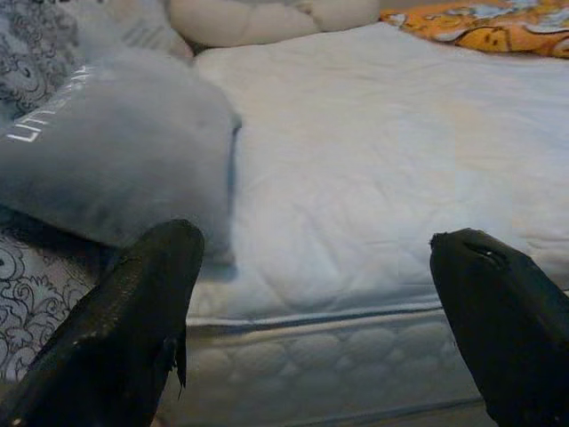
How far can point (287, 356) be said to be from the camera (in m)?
0.457

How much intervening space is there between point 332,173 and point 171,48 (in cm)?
73.0

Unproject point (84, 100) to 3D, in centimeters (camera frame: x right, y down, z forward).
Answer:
(-20.5, -11.5, 36.9)

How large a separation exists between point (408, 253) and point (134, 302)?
41.6cm

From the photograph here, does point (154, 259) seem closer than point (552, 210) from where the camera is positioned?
Yes

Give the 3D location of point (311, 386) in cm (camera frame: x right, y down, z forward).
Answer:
(3.3, 23.1, 49.4)

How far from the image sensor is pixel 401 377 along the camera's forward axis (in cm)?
50.7

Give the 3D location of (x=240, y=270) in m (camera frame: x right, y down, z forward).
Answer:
(-0.055, 0.066, 0.433)

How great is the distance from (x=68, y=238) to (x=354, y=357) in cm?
36.1

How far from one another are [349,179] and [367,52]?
639 millimetres

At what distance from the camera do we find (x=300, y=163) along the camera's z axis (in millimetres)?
577

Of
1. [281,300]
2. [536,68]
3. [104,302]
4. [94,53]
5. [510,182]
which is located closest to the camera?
[104,302]

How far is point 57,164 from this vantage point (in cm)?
32.4

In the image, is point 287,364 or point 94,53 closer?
point 287,364

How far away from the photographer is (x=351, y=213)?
477 mm

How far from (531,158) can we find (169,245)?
610 millimetres

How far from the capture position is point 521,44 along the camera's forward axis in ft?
2.852

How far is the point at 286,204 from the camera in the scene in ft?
1.637

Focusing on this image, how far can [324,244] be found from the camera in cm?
45.3

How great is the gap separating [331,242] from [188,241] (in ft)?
1.220

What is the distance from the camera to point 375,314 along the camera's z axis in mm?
441

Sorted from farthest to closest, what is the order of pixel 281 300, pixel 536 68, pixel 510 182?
pixel 536 68
pixel 510 182
pixel 281 300

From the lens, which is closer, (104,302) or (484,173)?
(104,302)
